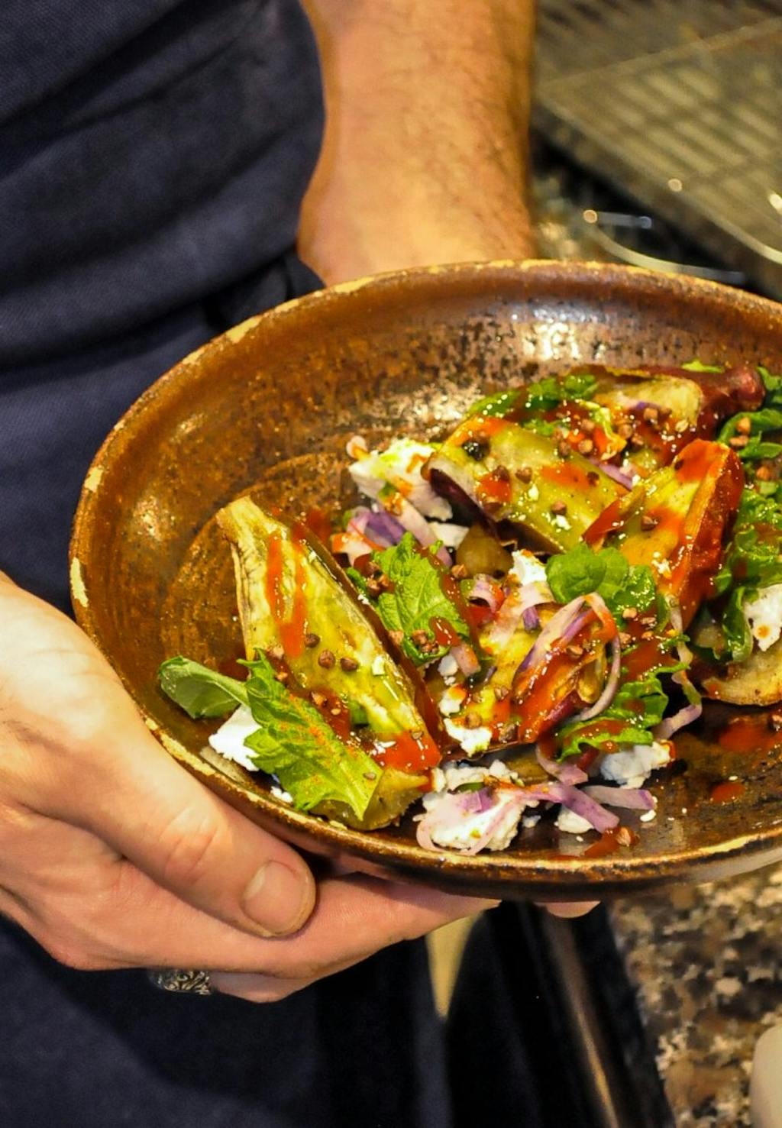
Could you estimate how far the mint leaf located at column 305, row 748 is from the camera? Measure in m. Return JSON. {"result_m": 0.422}
What's the camera depth reading for the roasted eggplant slice located at column 328, row 649? Measure in m. Return JSON. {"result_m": 0.450}
